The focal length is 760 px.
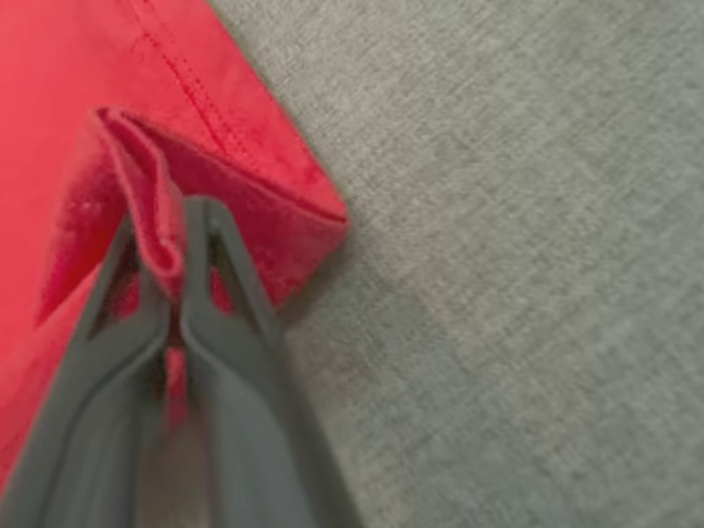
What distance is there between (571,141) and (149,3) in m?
0.122

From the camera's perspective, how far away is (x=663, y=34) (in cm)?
13.4

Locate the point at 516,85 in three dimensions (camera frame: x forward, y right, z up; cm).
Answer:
(14.3, 2.9, 3.2)

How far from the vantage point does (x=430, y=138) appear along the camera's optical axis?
5.81 inches

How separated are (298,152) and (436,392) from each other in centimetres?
5.3

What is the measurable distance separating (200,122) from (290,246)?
50mm

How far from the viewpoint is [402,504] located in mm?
128

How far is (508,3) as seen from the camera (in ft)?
0.491

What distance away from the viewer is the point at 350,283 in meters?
0.145

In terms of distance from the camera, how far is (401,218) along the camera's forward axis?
14.5cm

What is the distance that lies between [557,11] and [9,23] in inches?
7.51

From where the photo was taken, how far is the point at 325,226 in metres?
0.142

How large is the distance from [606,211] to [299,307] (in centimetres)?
5.4

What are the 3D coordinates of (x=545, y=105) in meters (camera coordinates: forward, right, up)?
(0.139, 0.032, 0.027)

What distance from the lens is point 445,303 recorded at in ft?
0.445

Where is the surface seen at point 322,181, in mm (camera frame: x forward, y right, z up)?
(151, -5, 16)

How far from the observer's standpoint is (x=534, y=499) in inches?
4.76
